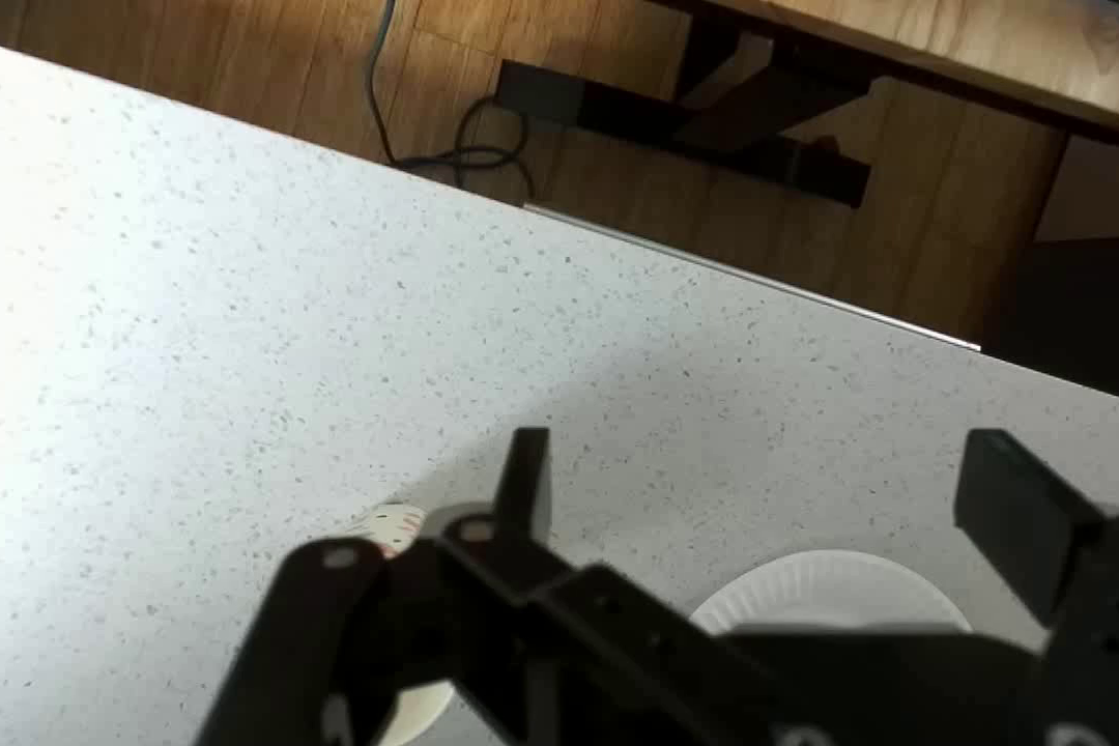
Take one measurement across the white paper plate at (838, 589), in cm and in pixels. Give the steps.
Physical size ≈ 13.6 cm
Opposite edges: (715, 592), (937, 590)
Size in pixels = √((937 − 715)² + (592 − 590)²) = 222 px
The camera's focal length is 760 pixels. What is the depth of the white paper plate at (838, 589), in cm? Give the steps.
Depth = focal length × physical size / size in pixels = 760 × 13.6 / 222 = 46.6 cm
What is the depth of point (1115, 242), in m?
1.156
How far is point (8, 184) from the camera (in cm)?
36.1
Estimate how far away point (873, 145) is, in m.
1.340
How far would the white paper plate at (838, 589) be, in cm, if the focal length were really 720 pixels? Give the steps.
Depth = focal length × physical size / size in pixels = 720 × 13.6 / 222 = 44.1 cm
